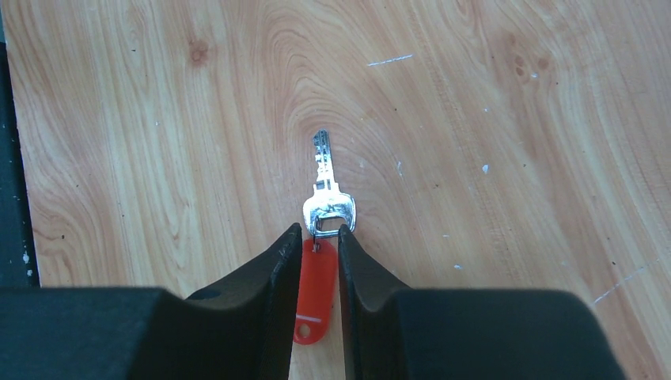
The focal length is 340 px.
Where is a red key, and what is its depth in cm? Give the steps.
Location: (320, 261)
Endpoints: (311, 344), (322, 240)
Span in the image = sqrt((322 - 311)^2 + (344 - 240)^2) = 105 px
Physical span ≈ 4.7 cm
Depth = focal length * physical span / span in the image = 340 * 4.7 / 105 = 15.2 cm
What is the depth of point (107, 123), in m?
0.188
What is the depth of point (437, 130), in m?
0.164
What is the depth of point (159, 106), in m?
0.185
